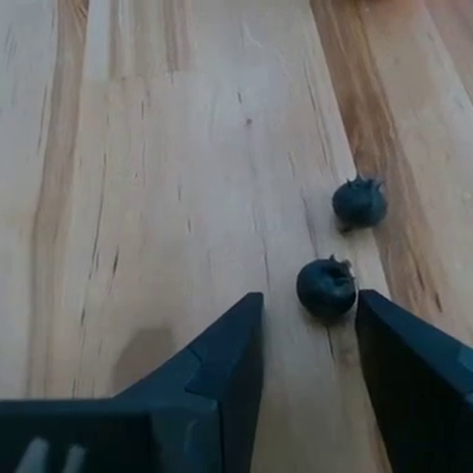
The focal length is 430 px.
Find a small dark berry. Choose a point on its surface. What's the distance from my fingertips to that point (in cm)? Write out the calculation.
Where the fingertips would meet: at (313, 311), depth ~ 10.9 cm
Small dark berry: at (325, 277), depth ~ 10.4 cm
Ahead = object depth - fingertip depth = 10.4 - 10.9 = -0.5 cm
Right of the fingertips ~ 0.2 cm
Down from the fingertips ~ -0.9 cm
Total distance = sqrt(ahead**2 + right**2 + down**2) = sqrt((-0.5)**2 + 0.2**2 + (-0.9)**2) = 1.0 cm
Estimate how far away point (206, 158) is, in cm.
13.4
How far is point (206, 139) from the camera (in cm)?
13.8
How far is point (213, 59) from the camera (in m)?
0.15
